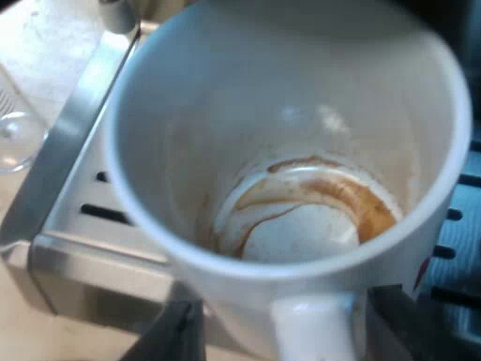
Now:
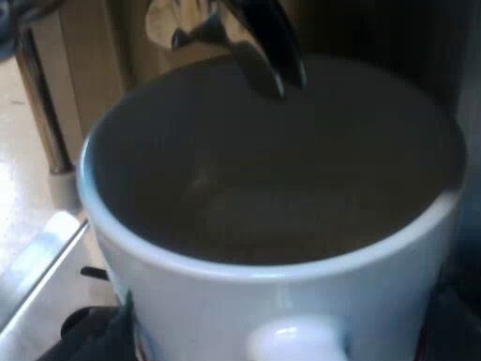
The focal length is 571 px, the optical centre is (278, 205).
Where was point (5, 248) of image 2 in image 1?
[60, 61]
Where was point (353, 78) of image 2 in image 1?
out of view
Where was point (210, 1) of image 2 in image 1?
out of view
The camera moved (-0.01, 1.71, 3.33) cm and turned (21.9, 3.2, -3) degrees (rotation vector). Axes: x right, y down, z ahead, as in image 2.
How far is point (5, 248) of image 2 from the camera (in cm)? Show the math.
In image 1: (60, 61)
Lens distortion: small
Corrected for the turn = (60, 61) rotated by (-21.9, -3.2, 3) degrees = (31, 270)
Disparity in x = 31 - 5 = 26 px
Pixels from centre = 31 - 278 = -247 px
Depth = (focal length * move right - pixels from centre * move ahead) / disparity = (571 * (-0.01) - (-247) * 3.33) / 26 = (-5.71 - (-822.51)) / 26 = 816.8 / 26 = 31.4 cm
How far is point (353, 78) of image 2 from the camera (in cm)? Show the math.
In image 1: out of view, so can't triangulate
Depth ~ 14.3 cm
